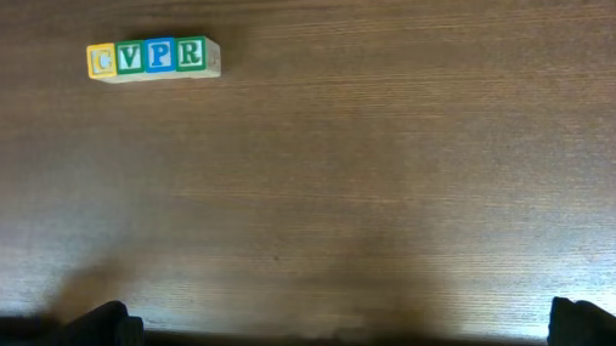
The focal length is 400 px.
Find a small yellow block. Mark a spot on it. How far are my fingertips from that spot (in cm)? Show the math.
Where the fingertips would meet: pixel (322, 326), depth ≈ 9.5 cm
Small yellow block: pixel (101, 55), depth ≈ 36.6 cm
Ahead = object depth - fingertip depth = 36.6 - 9.5 = 27.1 cm
Right of the fingertips ≈ -20.7 cm
Down from the fingertips ≈ -15.3 cm
Total distance = √(ahead² + right² + down²) = √(27.1² + (-20.7)² + (-15.3)²) = 37.4 cm
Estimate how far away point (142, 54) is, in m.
0.36
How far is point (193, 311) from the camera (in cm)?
40.0
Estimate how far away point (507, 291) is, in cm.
34.6
